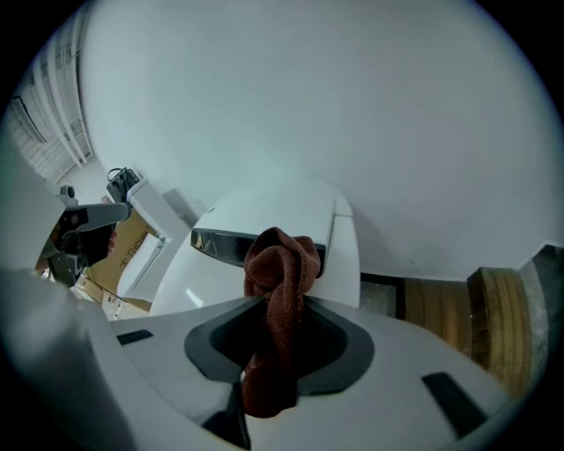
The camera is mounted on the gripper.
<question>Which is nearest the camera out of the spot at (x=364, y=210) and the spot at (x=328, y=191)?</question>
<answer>the spot at (x=328, y=191)</answer>
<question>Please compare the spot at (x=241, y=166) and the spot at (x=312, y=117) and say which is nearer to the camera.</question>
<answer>the spot at (x=312, y=117)</answer>
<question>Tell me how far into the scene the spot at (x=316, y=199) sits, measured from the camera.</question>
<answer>8.6 inches</answer>
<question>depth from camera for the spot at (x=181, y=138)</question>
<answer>13.6 inches</answer>
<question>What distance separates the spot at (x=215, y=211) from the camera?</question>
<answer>11.5 inches</answer>
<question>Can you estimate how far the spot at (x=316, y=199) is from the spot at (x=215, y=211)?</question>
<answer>9.0 inches</answer>
